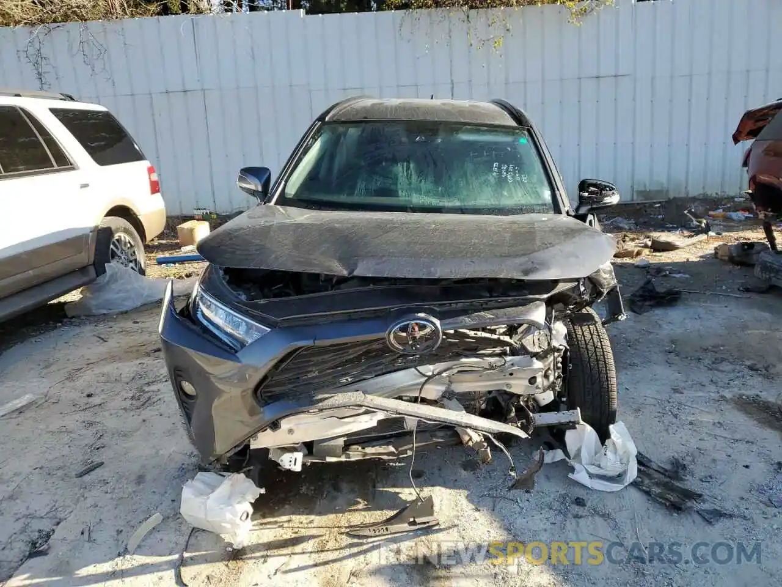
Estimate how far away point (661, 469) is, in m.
3.20
